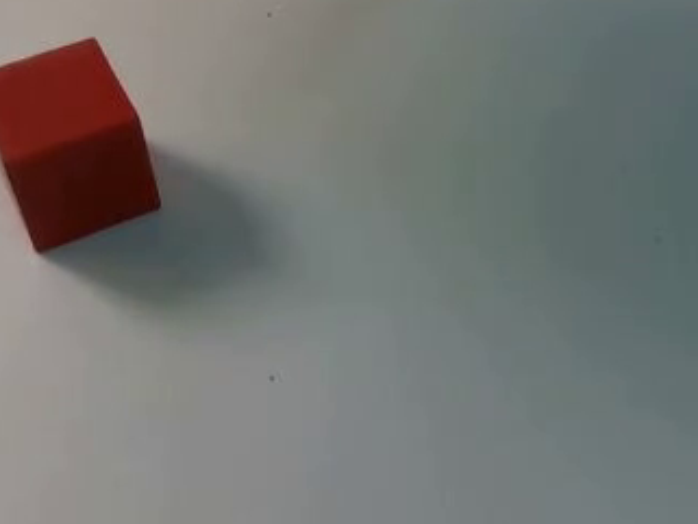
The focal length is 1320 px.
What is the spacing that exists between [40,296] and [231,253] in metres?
0.070

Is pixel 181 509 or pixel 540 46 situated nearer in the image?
pixel 181 509

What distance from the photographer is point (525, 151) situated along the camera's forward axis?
1.743 ft

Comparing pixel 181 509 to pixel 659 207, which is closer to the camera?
pixel 181 509

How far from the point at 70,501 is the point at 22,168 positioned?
0.377ft

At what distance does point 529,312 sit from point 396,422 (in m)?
0.067

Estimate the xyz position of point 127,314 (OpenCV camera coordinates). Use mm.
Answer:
(-79, 19, 490)

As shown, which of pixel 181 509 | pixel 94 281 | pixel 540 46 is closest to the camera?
pixel 181 509

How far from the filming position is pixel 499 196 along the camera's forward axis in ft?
1.695

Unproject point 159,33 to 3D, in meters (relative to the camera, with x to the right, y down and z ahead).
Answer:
(-0.082, -0.100, 0.587)

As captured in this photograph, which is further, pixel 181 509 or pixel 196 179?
pixel 196 179

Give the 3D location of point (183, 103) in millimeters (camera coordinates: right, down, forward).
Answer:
(-68, -66, 558)

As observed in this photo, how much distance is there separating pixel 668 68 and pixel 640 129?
0.133 feet

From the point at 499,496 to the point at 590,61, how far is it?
0.706 ft

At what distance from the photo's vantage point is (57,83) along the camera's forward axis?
49.1 cm

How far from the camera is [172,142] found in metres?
0.545

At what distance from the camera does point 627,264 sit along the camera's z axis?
491mm

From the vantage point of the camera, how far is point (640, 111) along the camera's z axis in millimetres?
542

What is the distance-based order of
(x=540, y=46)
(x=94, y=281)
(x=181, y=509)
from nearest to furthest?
(x=181, y=509) → (x=94, y=281) → (x=540, y=46)

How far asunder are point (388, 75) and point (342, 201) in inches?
2.91

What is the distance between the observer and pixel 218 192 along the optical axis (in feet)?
1.723

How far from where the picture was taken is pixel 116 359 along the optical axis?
1.565 ft

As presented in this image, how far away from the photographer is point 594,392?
0.456 m
